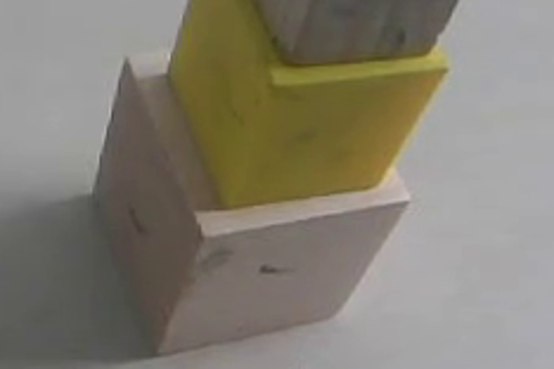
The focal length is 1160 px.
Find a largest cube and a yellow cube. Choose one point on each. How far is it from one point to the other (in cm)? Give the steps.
Largest cube: at (218, 273), depth ≈ 39.5 cm
Yellow cube: at (287, 131), depth ≈ 35.2 cm
Offset in the image plane ≈ 4.6 cm
Depth offset = 39.5 - 35.2 = 4.3 cm
Straight-line distance = sqrt(offset in the image plane^2 + depth offset^2) = sqrt(4.6^2 + 4.3^2) = 6.3 cm
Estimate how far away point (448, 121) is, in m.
0.540
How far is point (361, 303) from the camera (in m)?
0.471
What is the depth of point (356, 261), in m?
0.427
